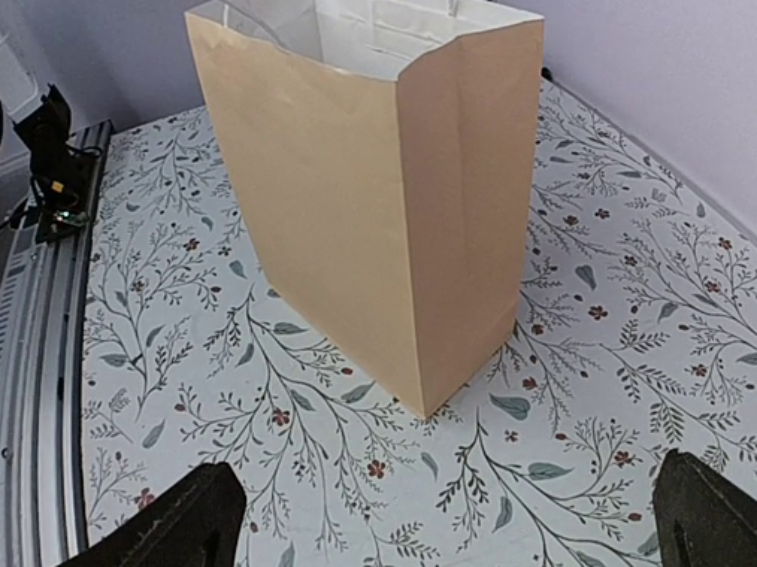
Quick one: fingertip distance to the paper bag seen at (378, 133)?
~150mm
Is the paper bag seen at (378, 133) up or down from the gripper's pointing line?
up
